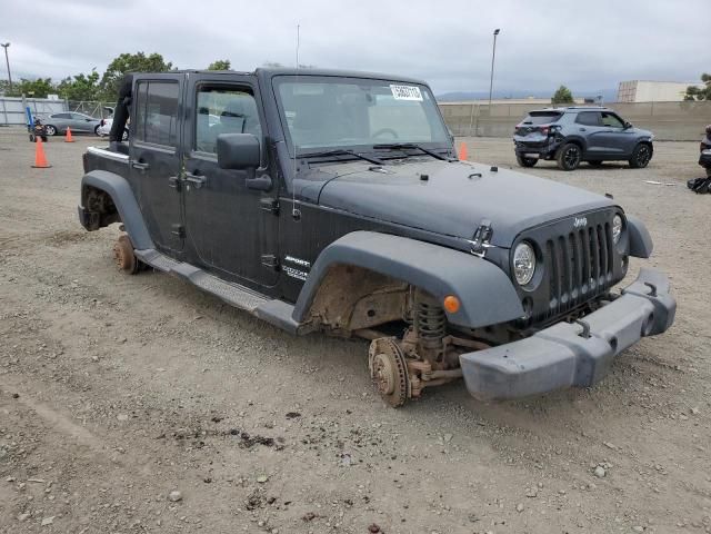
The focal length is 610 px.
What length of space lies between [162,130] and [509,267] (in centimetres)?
335

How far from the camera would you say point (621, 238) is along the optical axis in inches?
155

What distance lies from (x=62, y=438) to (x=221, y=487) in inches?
40.3

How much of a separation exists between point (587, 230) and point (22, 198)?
10003mm

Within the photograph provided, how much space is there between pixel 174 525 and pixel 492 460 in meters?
1.58

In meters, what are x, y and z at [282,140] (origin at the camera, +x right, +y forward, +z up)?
(-0.47, 3.91, 0.81)

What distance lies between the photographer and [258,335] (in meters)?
4.73

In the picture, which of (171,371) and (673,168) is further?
(673,168)

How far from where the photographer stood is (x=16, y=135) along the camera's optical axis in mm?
28234

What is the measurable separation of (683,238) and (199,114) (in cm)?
626

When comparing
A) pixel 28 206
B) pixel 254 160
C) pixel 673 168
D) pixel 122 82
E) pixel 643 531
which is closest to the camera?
pixel 643 531

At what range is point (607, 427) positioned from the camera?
11.3 ft

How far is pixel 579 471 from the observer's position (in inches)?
121

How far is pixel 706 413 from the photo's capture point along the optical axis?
3.60 metres

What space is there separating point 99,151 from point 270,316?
3385 millimetres

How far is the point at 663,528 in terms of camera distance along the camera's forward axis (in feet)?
8.73

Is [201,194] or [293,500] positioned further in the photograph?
[201,194]

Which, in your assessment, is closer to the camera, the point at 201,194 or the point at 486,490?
the point at 486,490

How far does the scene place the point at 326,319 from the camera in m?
3.81

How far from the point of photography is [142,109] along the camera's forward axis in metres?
5.38

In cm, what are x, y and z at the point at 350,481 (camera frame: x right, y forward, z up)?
(-2, 300, -105)

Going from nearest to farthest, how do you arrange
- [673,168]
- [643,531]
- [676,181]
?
[643,531], [676,181], [673,168]

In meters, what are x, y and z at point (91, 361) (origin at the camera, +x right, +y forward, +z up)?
(-1.85, 4.28, -0.66)
